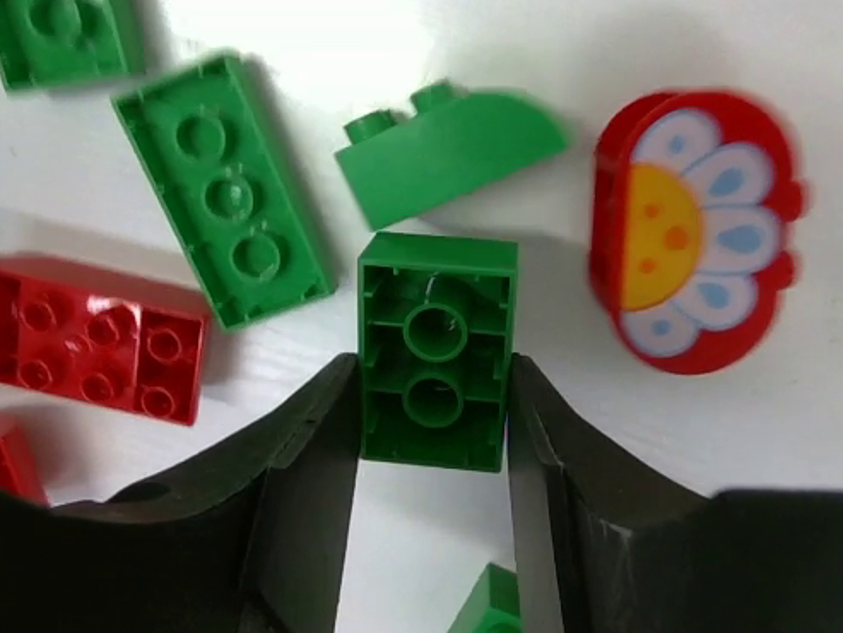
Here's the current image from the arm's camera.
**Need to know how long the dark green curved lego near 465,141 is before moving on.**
4.3 cm

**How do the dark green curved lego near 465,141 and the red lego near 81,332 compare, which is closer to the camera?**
The dark green curved lego

